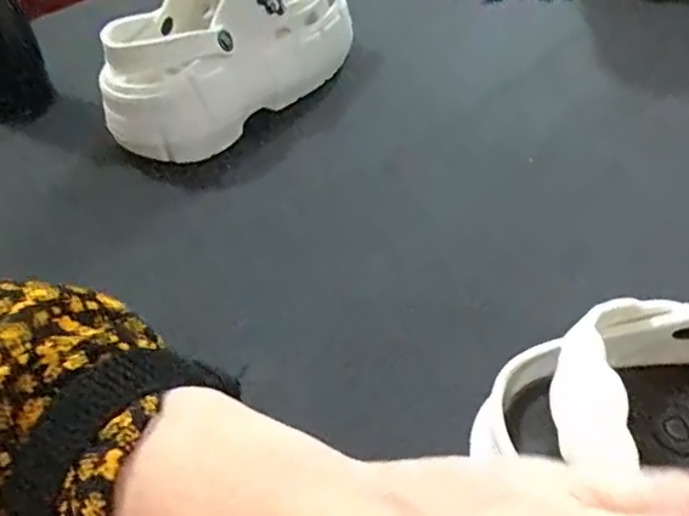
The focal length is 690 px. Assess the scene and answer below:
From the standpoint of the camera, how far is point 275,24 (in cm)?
55.4

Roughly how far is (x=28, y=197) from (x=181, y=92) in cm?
16.2

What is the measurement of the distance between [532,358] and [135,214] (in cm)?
39.0

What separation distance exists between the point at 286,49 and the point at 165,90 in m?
0.12

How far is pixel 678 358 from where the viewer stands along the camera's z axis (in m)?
0.30

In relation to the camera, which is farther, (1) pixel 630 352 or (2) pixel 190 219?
(2) pixel 190 219

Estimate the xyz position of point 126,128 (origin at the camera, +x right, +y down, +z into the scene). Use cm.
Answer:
(-16.7, -10.0, 52.5)

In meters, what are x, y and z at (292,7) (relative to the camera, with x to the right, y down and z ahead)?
(-0.043, -0.206, 0.567)

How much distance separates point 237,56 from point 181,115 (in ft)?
0.21

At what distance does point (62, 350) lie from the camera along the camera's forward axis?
0.20 m

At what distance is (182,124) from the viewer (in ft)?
1.78

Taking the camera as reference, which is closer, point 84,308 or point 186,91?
point 84,308

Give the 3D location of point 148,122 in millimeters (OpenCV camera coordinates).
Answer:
(-152, -106, 532)

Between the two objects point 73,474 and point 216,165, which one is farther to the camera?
point 216,165

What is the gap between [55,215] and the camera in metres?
0.57

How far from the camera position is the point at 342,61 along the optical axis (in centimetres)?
62.0

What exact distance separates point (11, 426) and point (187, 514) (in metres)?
0.06

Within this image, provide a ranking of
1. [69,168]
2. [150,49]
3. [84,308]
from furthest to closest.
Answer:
[69,168] > [150,49] > [84,308]

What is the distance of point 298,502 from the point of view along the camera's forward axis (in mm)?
166

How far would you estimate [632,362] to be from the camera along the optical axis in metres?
0.31

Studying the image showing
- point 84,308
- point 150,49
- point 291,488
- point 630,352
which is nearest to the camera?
point 291,488

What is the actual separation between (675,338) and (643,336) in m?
0.01

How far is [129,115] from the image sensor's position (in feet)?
1.73
